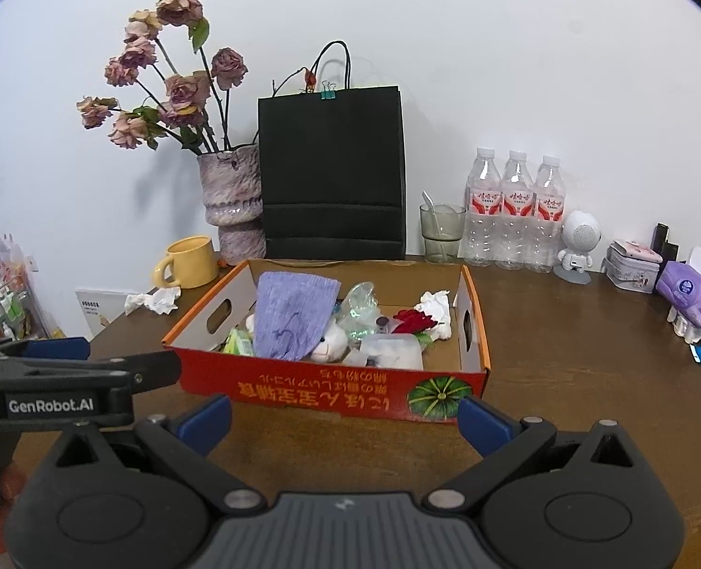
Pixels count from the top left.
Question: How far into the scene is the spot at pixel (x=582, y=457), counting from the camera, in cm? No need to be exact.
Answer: around 6 cm

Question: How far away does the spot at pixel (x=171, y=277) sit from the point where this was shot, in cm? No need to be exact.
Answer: around 68 cm

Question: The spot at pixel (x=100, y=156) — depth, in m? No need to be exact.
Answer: around 0.78 m

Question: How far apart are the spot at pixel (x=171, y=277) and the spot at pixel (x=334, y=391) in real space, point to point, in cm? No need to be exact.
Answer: around 53 cm

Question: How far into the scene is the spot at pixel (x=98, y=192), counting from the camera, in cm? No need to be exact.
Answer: around 83 cm

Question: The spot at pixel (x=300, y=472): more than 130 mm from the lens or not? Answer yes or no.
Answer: yes

